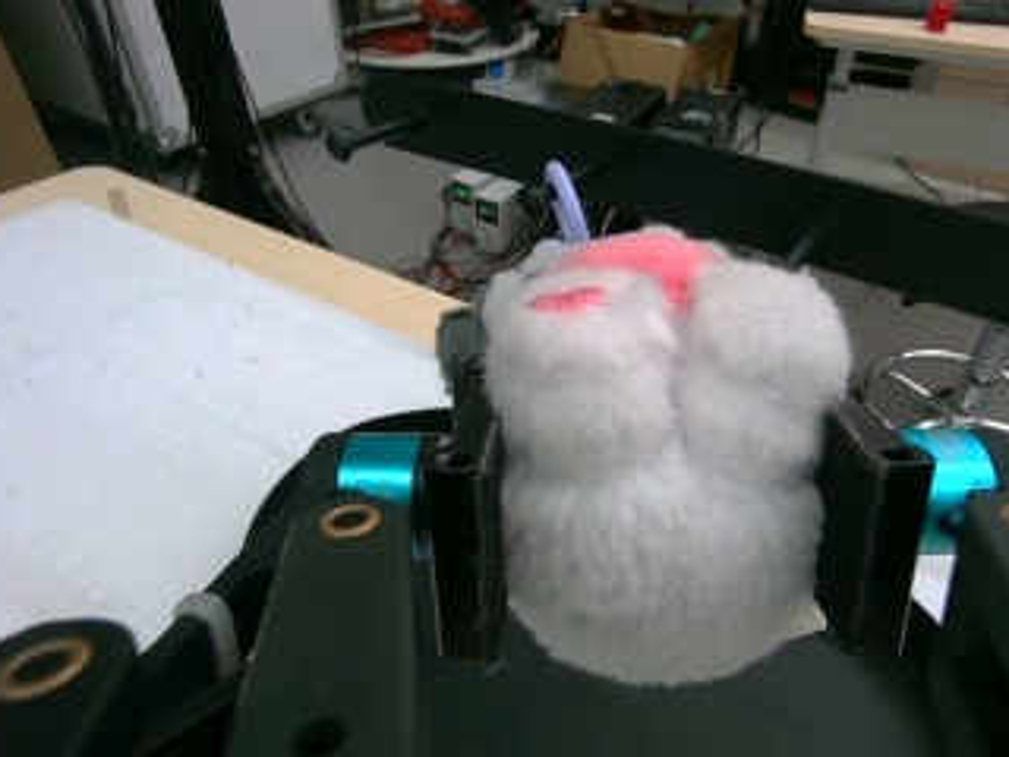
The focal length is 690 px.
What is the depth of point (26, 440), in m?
0.35
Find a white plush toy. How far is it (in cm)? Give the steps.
Location: (663, 458)
Edges: (505, 473), (822, 438)
Span in the image = sqrt((822 - 505)**2 + (473 - 438)**2) = 319 px
True span ~ 4.0 cm
Distance from the camera = focal length * true span / span in the image = 690 * 4.0 / 319 = 8.7 cm
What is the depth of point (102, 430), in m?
0.36
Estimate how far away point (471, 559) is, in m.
0.08
